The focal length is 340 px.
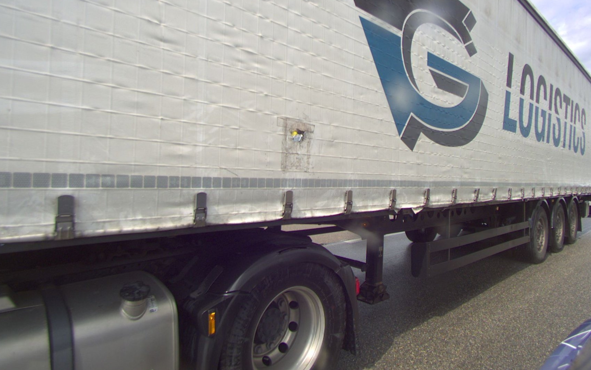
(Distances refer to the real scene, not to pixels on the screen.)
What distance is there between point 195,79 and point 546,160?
6.16 m

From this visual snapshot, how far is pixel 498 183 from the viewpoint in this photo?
13.9 ft

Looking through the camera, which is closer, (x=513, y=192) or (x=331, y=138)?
(x=331, y=138)

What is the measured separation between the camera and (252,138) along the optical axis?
1571mm

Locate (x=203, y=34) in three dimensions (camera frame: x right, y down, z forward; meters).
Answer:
(-0.41, -0.64, 1.51)

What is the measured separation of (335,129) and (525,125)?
13.4 feet

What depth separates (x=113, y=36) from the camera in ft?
4.31

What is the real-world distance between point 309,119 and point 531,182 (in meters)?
4.89

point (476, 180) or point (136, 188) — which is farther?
point (476, 180)

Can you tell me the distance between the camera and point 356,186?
2292 mm

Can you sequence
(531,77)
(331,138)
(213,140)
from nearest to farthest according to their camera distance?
1. (213,140)
2. (331,138)
3. (531,77)

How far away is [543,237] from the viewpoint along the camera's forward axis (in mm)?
6064

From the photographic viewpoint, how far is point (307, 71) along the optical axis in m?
1.92

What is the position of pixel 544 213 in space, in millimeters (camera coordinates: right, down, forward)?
(4269, 473, 5920)

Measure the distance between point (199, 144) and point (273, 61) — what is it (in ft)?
1.87

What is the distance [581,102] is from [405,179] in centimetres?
720

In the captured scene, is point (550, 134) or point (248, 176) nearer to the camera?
point (248, 176)

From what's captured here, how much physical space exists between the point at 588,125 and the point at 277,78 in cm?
931

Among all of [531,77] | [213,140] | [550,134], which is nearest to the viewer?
[213,140]

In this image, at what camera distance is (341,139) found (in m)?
2.34

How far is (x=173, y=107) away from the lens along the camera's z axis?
147 centimetres

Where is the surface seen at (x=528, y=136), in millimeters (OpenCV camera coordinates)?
(3405, -684, 4996)

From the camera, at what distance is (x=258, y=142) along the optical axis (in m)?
1.61
